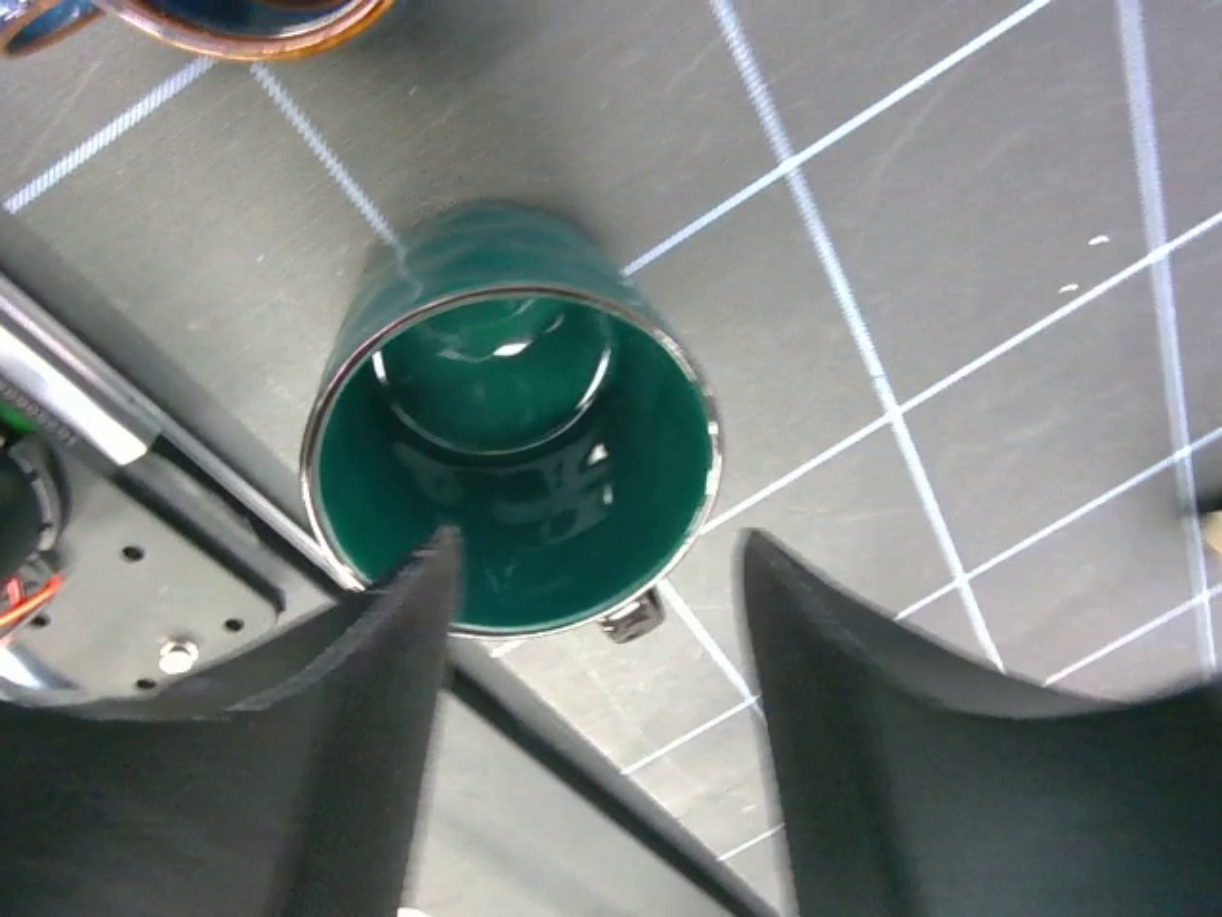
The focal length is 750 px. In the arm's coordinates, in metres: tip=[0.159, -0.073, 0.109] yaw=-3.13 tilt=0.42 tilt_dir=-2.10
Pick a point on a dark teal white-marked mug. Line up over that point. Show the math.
Dark teal white-marked mug: at (510, 400)
Spot straight below the gripper: (527, 366)
Offset right in the picture ≈ -0.006 m
Offset up in the picture ≈ -0.011 m
Picture right, in the arm's axes = (cos(yaw), sin(yaw)) = (cos(-3.13), sin(-3.13)) = (-1.000, -0.012)
Picture up, in the arm's axes = (-sin(yaw), cos(yaw)) = (0.012, -1.000)
Move = offset right × picture right + offset up × picture up = -0.006 × (-1.000, -0.012) + (-0.011) × (0.012, -1.000) = (0.006, 0.011) m
New position = tip + move = (0.159, -0.073) + (0.006, 0.011) = (0.165, -0.062) m
Length of the move = √(0.006² + 0.011²) = 0.013 m
Lined up already (within 0.02 m)? 0.013 < 0.02, so yes
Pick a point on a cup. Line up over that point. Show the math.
Cup: at (235, 29)
Spot straight below the gripper: (527, 366)
Offset right in the picture ≈ -0.051 m
Offset up in the picture ≈ 0.091 m
Picture right, in the arm's axes = (cos(yaw), sin(yaw)) = (cos(-3.13), sin(-3.13)) = (-1.000, -0.012)
Picture up, in the arm's axes = (-sin(yaw), cos(yaw)) = (0.012, -1.000)
Move = offset right × picture right + offset up × picture up = -0.051 × (-1.000, -0.012) + 0.091 × (0.012, -1.000) = (0.052, -0.090) m
New position = tip + move = (0.159, -0.073) + (0.052, -0.090) = (0.211, -0.163) m
Length of the move = √(0.052² + (-0.090)²) = 0.104 m
Lined up already (within 0.02 m)? 0.104 ≥ 0.02, so no
